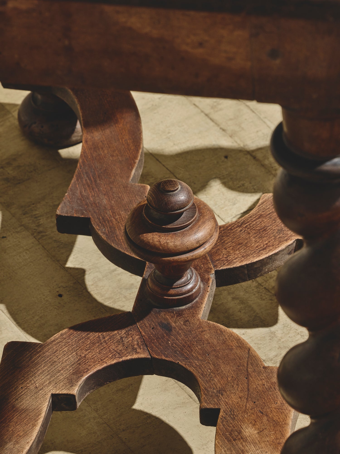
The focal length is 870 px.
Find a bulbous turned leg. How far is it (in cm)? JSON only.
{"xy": [49, 120], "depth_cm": 116.5}
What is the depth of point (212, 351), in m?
0.863
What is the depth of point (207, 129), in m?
1.199
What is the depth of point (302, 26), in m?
0.574
